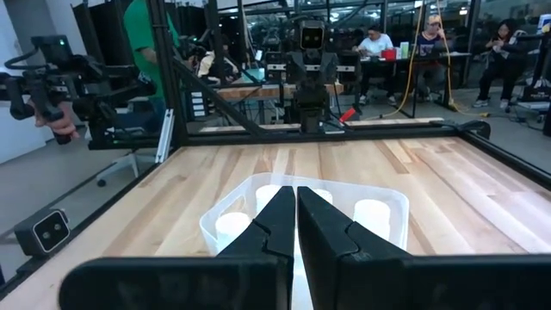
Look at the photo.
Input: If you measured from the camera, how much farther would the surface at (x=270, y=143) be than the surface at (x=130, y=244)? Tell me briefly.
Output: My estimate is 36.4 cm.
Input: Out of the surface at (x=48, y=205) and the surface at (x=396, y=69), which one is the farther away? Tell me briefly.
Output: The surface at (x=396, y=69).
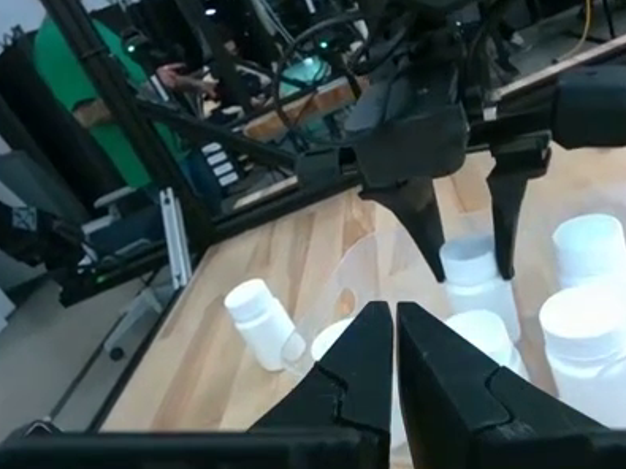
Input: If you measured from the camera, how much farther would the surface at (x=43, y=385) be than the surface at (x=230, y=362)? Tell me briefly.
Output: My estimate is 250.4 cm.
Input: Out of the surface at (x=480, y=259) and the surface at (x=330, y=295), which one is the farther away? Tell me briefly.
Output: The surface at (x=330, y=295).
